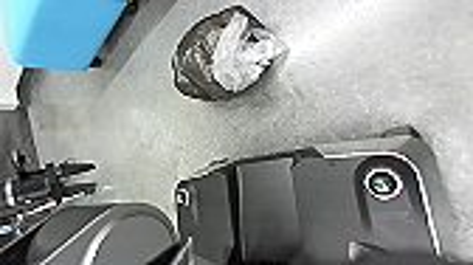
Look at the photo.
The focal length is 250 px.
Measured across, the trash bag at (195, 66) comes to ten inches.
